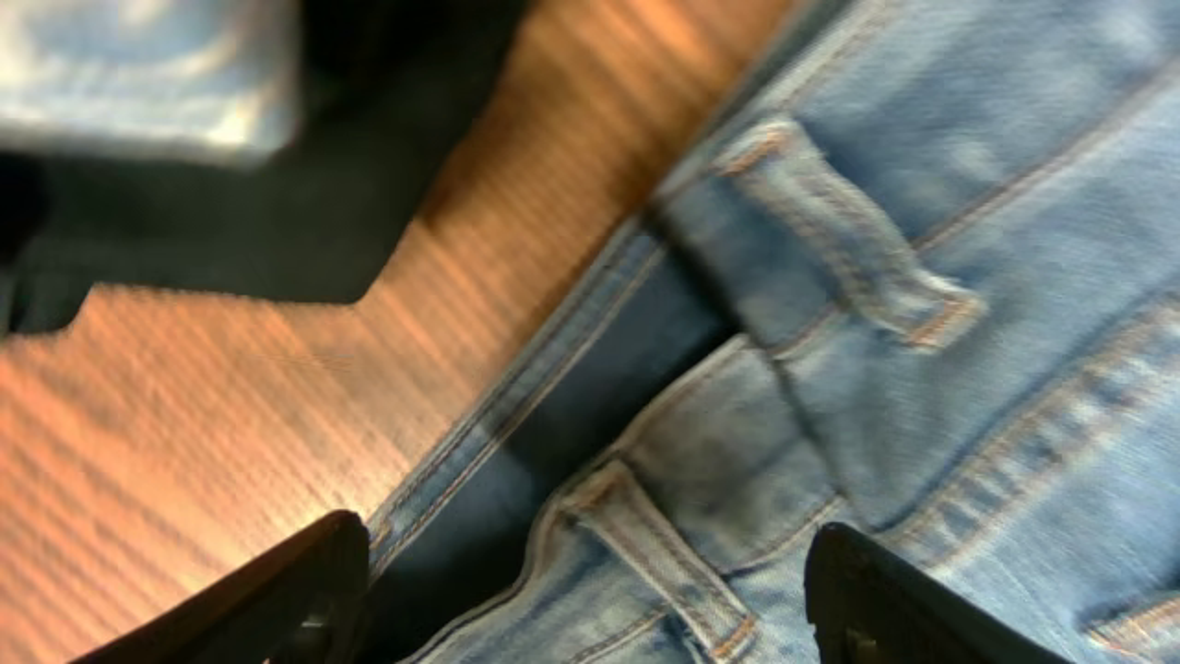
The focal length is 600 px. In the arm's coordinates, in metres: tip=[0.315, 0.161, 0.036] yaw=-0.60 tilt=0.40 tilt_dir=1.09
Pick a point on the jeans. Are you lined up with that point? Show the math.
Jeans: pixel (858, 343)
Where the gripper would land: (596, 476)
Offset right in the image ≈ 0.057 m
Offset up in the image ≈ 0.030 m
Image right, in the arm's axes = (cos(yaw), sin(yaw)) = (cos(-0.60), sin(-0.60)) = (0.825, -0.565)
Image up, in the arm's axes = (-sin(yaw), cos(yaw)) = (0.565, 0.825)
Move = offset right * image right + offset up * image up = 0.057 * (0.825, -0.565) + 0.030 * (0.565, 0.825) = (0.064, -0.007) m
New position = tip + move = (0.315, 0.161) + (0.064, -0.007) = (0.379, 0.154) m
Length of the move = sqrt(0.064^2 + (-0.007)^2) = 0.064 m
Lined up (within 0.02 m)? 0.064 >= 0.02, so no
